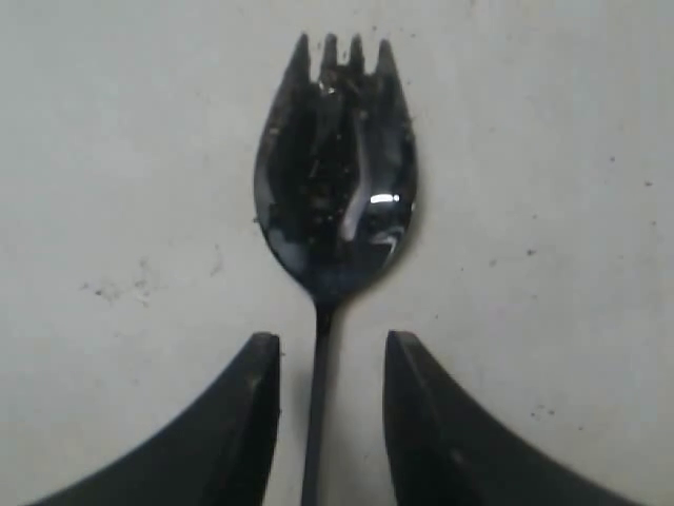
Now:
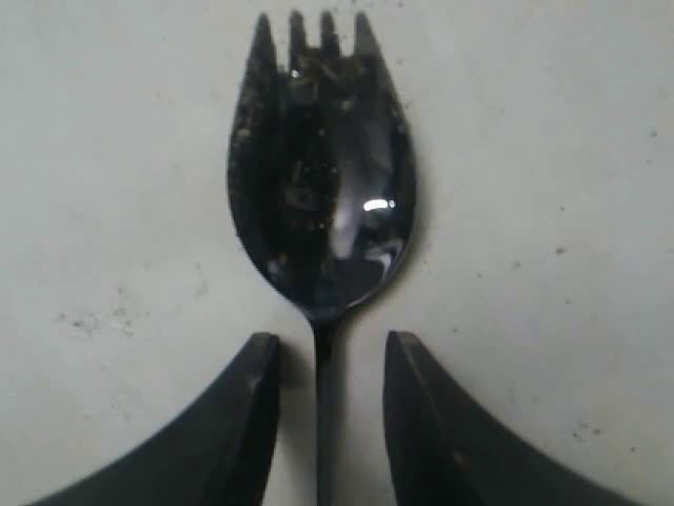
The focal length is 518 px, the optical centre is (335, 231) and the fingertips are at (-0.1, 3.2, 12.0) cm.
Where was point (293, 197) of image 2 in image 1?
[308, 191]
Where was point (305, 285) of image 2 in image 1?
[313, 268]
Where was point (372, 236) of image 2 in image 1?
[377, 223]
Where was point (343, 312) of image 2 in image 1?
[344, 293]
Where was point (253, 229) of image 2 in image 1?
[271, 217]
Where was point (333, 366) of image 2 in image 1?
[330, 341]
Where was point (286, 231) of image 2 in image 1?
[300, 221]
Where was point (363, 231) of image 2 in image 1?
[369, 220]
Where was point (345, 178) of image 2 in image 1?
[355, 177]
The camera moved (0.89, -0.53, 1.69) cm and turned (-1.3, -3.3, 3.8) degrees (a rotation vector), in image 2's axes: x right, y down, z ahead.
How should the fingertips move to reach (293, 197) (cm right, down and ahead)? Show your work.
Same point in image 1: (308, 191)
Lens distortion: small
With the camera's turn undone = (308, 191) rotated by (1.3, 3.3, -3.8) degrees = (335, 180)
Shift in x = 335 - 293 = 42 px
Pixels from centre = 335 - 335 = 0 px
Depth = (focal length * move right - pixels from centre * move ahead) / shift = (518 * 0.89 - 0 * 1.69) / 42 = (461.02 - 0) / 42 = 461.02 / 42 = 11.0 cm
Right of the camera = (x - centre x) * depth / focal length = (293 - 335) * 11.0 / 518 = -0.9 cm
Down from the camera = (y - centre y) * depth / focal length = (197 - 231) * 11.0 / 518 = -0.7 cm
Offset = (right, down, depth) - fingertips = (-0.9, -0.7, 11.0) - (-0.1, 3.2, 12.0) = (-0.8, -3.9, -1.0) cm
Between the fingers? no
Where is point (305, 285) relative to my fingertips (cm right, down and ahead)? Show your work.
Same point in image 1: (313, 268)
Lens distortion: small
With the camera's turn undone = (313, 268) rotated by (1.3, 3.3, -3.8) degrees = (345, 257)
Shift in x = 345 - 305 = 40 px
Pixels from centre = 345 - 335 = 10 px
Depth = (focal length * move right - pixels from centre * move ahead) / shift = (518 * 0.89 - 10 * 1.69) / 40 = (461.02 - 16.9) / 40 = 444.12 / 40 = 11.1 cm
Right of the camera = (x - centre x) * depth / focal length = (305 - 335) * 11.1 / 518 = -0.6 cm
Down from the camera = (y - centre y) * depth / focal length = (285 - 231) * 11.1 / 518 = 1.2 cm
Offset = (right, down, depth) - fingertips = (-0.6, 1.2, 11.1) - (-0.1, 3.2, 12.0) = (-0.5, -2.0, -0.9) cm
Between the fingers? no
